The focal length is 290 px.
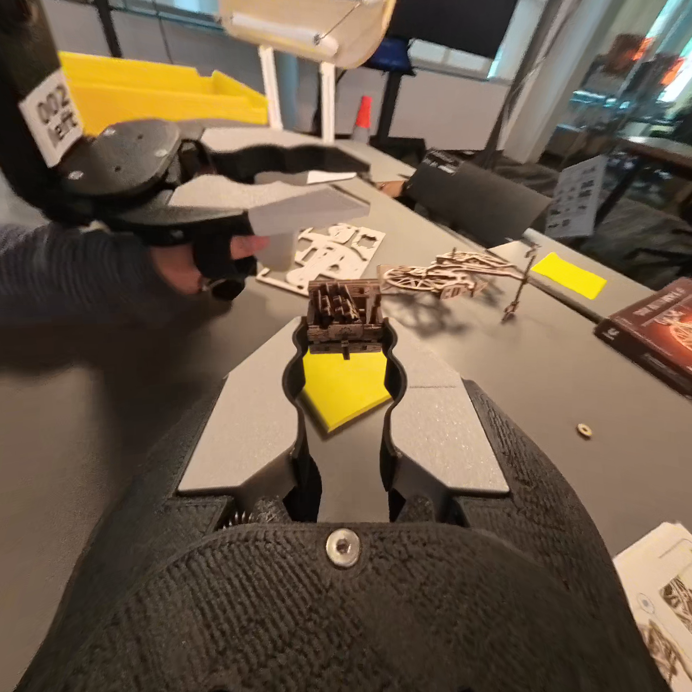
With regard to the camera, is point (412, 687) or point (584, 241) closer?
point (412, 687)

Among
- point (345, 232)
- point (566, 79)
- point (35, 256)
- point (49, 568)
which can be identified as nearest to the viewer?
point (49, 568)

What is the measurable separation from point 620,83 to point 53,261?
21.076ft

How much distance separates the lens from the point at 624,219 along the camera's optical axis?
121.02 inches

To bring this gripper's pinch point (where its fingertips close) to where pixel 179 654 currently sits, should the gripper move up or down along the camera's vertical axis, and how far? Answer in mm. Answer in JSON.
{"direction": "down", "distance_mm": 55}

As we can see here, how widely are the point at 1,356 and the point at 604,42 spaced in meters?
6.31

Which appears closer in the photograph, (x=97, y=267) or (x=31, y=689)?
(x=31, y=689)

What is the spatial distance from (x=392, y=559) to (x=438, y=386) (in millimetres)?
52

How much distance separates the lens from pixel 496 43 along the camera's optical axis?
5.172ft

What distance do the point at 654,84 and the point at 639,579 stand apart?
6448 mm

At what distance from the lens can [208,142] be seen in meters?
0.17

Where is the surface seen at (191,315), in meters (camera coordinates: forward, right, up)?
(0.236, -0.126, 0.025)

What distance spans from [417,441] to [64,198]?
0.677ft

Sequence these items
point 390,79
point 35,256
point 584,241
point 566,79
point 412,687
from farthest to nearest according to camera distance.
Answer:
point 566,79 → point 584,241 → point 390,79 → point 35,256 → point 412,687

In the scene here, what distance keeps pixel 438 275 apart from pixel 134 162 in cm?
24.3

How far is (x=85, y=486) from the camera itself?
14.5cm

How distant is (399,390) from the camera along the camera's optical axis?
0.312 ft

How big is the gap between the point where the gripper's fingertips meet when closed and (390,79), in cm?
193.2

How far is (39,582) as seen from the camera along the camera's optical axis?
119 mm

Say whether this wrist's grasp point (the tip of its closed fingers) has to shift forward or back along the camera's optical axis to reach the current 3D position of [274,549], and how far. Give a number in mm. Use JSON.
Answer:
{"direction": "back", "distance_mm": 103}

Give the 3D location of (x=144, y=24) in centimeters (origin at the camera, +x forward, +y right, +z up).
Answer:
(182.7, -126.9, 202.4)

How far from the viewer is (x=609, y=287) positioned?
386mm

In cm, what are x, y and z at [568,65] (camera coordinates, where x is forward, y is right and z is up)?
(357.6, 274.1, 346.0)

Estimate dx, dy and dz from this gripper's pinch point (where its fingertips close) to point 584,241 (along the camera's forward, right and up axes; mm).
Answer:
(2224, 1955, 841)

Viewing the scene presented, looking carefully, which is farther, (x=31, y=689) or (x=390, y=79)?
(x=390, y=79)

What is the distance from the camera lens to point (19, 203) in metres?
0.31

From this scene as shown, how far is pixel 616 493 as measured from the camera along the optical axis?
184 mm
